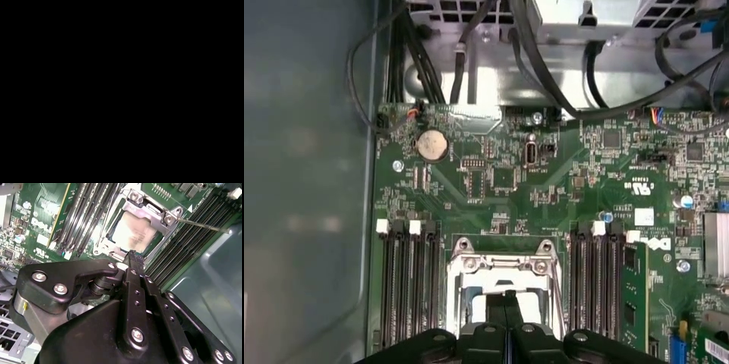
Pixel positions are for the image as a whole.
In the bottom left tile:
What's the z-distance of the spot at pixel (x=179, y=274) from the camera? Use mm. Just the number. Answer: 212
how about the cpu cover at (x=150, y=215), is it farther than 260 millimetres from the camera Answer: Nope.
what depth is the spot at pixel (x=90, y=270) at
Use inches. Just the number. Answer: 3.8
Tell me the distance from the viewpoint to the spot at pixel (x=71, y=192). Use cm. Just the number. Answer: 14.1
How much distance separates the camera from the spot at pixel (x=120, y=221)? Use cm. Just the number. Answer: 16.7
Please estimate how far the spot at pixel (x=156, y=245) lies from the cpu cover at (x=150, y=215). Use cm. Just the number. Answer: 4.2
